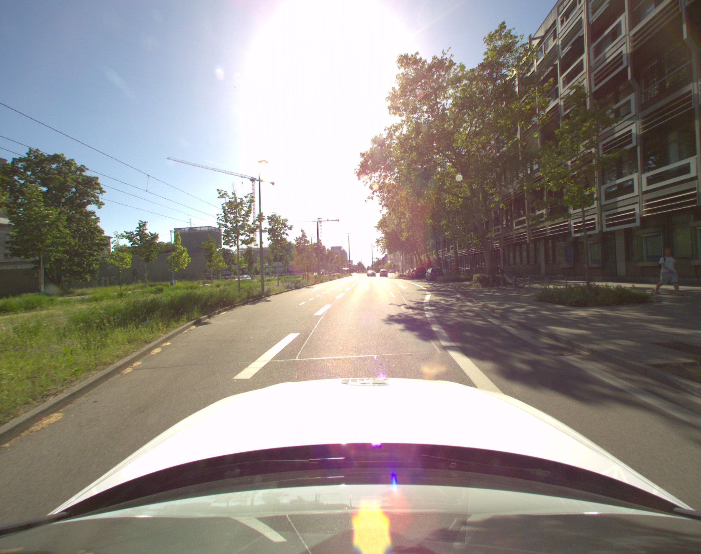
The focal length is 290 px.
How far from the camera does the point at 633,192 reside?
14005mm

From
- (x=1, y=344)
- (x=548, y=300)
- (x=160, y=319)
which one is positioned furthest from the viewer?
(x=548, y=300)

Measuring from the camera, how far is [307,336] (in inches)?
271

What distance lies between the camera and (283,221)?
22970mm

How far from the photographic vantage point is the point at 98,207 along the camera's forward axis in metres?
37.2

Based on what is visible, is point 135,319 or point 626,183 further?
point 626,183

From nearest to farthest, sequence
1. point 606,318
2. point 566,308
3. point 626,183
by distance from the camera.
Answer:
point 606,318 < point 566,308 < point 626,183

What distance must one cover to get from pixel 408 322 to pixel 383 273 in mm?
58908

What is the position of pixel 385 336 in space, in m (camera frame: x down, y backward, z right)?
(1.33, -6.50, 0.79)

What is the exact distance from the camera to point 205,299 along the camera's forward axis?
1166cm

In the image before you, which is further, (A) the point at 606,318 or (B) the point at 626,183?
(B) the point at 626,183

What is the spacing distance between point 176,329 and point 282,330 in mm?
2747

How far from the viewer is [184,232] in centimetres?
7005

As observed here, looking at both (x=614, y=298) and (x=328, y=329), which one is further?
(x=614, y=298)

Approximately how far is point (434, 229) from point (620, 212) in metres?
27.3

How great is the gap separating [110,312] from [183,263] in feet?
159

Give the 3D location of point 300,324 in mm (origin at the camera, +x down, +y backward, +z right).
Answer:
(1353, -8385, -1446)

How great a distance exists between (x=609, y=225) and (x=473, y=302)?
1211cm

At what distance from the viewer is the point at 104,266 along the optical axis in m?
44.0

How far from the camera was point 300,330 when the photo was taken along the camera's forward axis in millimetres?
7493

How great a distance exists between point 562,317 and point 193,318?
1088 centimetres

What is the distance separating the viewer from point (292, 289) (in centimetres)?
2309

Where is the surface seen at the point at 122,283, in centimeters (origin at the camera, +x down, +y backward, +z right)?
(99, -4685, -3610)
